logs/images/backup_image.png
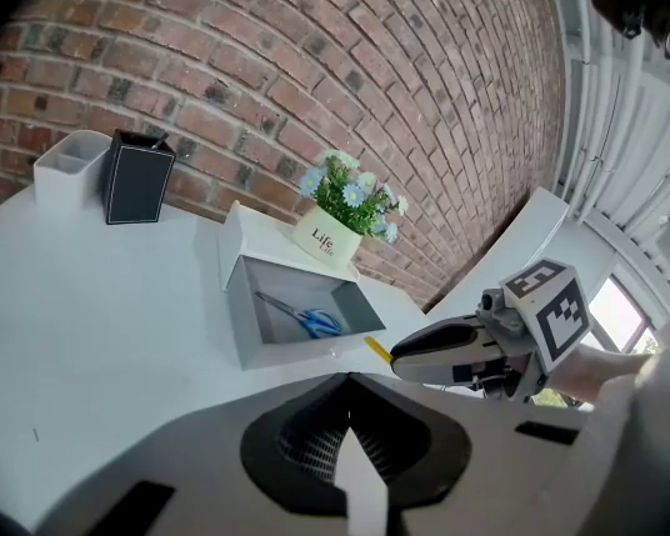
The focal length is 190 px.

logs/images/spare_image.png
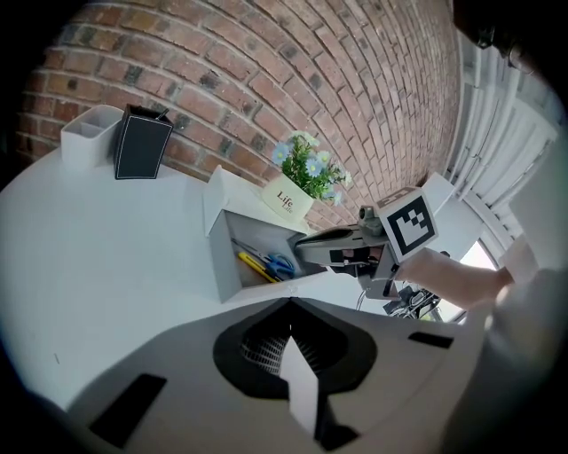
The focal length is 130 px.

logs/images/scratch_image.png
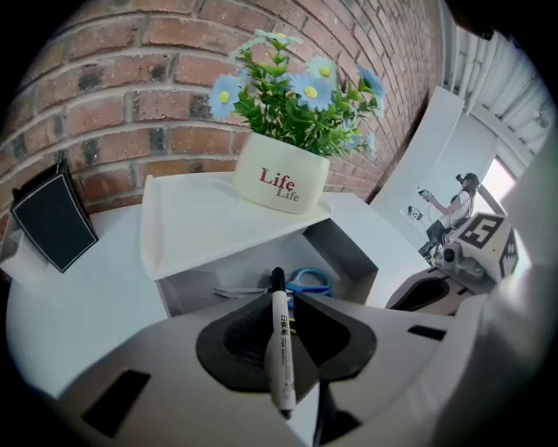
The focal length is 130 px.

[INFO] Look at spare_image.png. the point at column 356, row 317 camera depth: 2.4 in.
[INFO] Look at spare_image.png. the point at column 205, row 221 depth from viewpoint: 9.0 in.
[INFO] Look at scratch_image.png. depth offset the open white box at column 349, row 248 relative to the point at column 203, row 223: 3.5 in.
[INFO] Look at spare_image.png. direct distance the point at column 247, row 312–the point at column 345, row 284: 19.8 in.
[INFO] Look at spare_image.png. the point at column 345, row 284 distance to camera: 18.7 in.
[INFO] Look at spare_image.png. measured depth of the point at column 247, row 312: 3.0 in.
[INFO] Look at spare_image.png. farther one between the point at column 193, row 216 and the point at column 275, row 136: The point at column 275, row 136.
